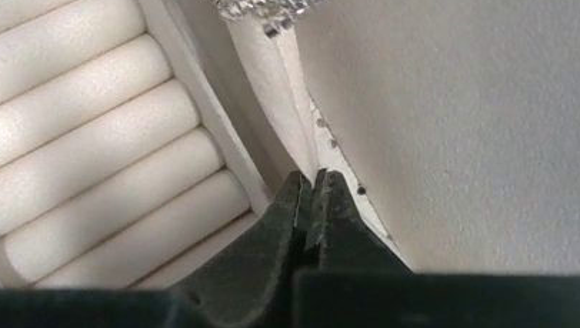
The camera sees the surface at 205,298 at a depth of 7.6 centimetres.
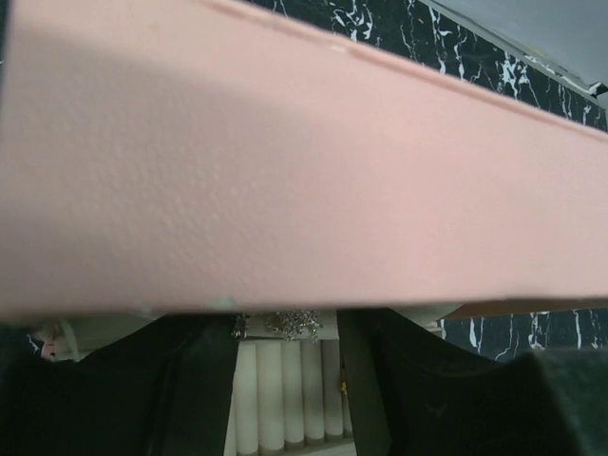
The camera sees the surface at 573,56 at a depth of 61.5 centimetres.
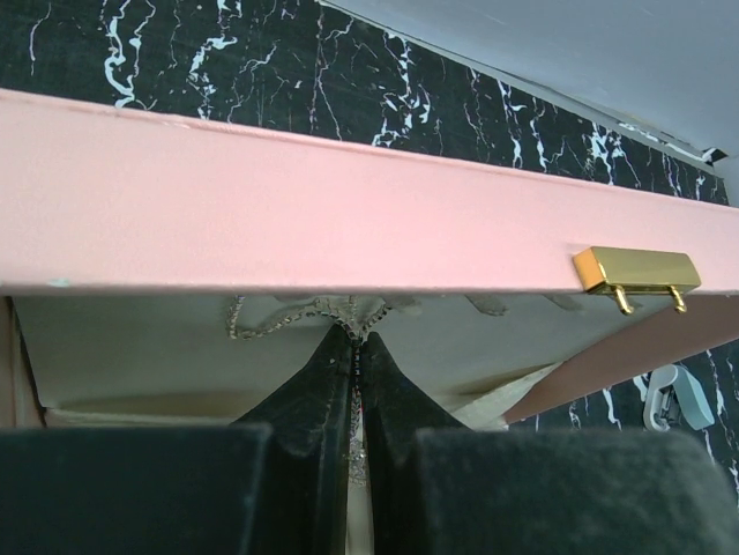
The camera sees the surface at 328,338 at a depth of 13.4 centimetres.
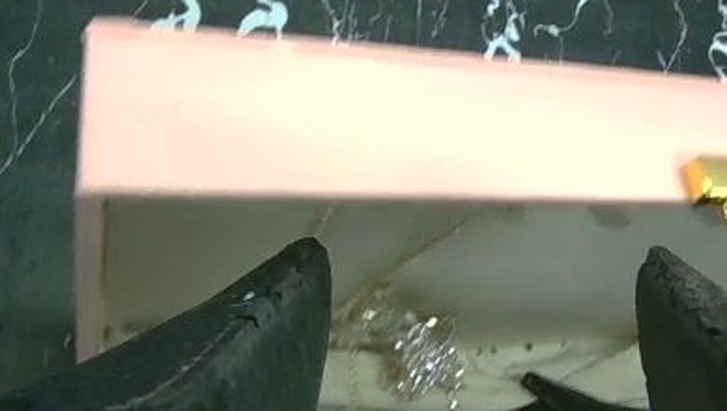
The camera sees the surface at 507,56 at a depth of 42.8 centimetres.
